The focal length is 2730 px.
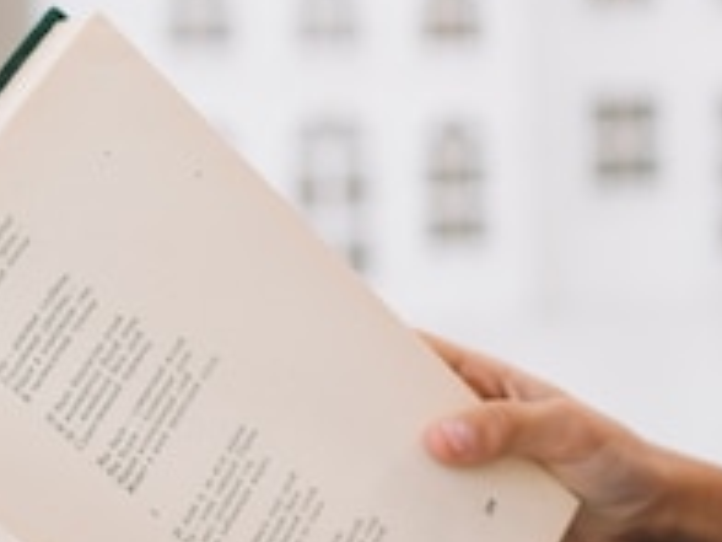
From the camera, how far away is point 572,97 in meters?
3.06

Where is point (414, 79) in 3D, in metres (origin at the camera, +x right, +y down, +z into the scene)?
(0.06, -0.21, 2.93)

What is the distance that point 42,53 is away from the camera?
0.89 m

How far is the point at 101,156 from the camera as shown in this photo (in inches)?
34.7

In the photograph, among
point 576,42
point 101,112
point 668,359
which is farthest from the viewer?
point 576,42

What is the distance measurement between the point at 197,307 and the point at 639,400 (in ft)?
4.47

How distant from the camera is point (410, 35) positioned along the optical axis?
2.94m

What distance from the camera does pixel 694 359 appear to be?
99.3 inches

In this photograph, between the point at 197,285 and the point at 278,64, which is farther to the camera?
the point at 278,64

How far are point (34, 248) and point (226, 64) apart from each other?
6.67 feet

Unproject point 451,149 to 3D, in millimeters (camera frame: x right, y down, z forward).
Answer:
(98, -132, 2957)

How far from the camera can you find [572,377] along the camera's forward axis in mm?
2377

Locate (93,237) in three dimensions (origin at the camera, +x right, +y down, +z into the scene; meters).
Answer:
(-0.08, -0.01, 0.86)

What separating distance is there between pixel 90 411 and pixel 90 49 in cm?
13

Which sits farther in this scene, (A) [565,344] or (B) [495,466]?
(A) [565,344]

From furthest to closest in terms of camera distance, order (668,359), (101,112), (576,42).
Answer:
1. (576,42)
2. (668,359)
3. (101,112)

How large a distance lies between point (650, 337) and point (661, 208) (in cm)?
40

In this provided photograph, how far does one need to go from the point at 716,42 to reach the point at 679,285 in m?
0.28

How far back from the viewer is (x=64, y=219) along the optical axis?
859 mm

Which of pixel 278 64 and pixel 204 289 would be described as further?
pixel 278 64

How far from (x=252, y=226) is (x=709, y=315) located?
209 centimetres

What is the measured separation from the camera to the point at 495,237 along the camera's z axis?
297 centimetres

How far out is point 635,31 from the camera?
3.07 m
